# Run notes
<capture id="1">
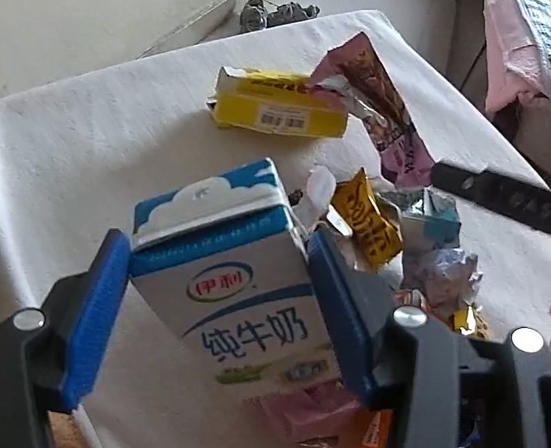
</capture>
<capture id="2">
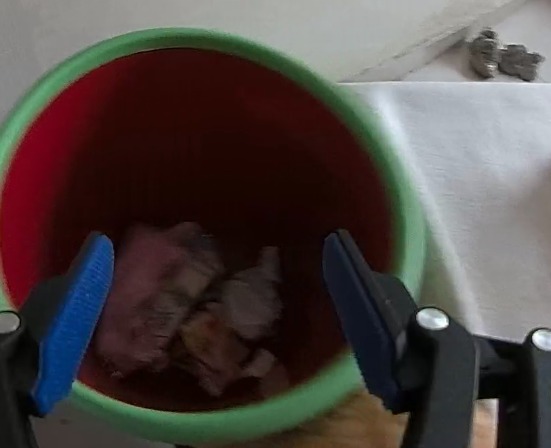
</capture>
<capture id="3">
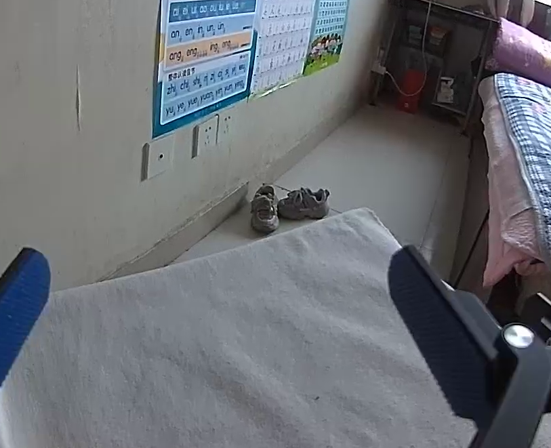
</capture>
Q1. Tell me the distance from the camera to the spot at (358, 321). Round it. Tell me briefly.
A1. Maybe 47 centimeters.

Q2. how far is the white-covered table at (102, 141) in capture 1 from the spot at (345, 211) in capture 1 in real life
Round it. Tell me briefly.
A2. Best guess: 20 centimeters.

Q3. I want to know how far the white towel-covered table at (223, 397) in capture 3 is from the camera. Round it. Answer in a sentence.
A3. It's 36 centimeters away.

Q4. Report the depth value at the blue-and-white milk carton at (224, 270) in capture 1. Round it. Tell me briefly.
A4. About 12 centimeters from the camera.

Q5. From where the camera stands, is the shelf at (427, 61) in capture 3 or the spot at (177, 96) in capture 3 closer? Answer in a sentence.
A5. It looks like the spot at (177, 96) in capture 3 is nearer.

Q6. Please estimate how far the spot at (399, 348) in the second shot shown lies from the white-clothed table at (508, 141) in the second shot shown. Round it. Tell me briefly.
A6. Estimated: 31 centimeters.

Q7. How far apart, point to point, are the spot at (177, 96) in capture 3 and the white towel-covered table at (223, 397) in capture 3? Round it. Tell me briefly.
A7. Around 69 centimeters.

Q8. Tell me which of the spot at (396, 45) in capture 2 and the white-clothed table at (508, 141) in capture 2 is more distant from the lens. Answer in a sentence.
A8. The spot at (396, 45) in capture 2 is further away.

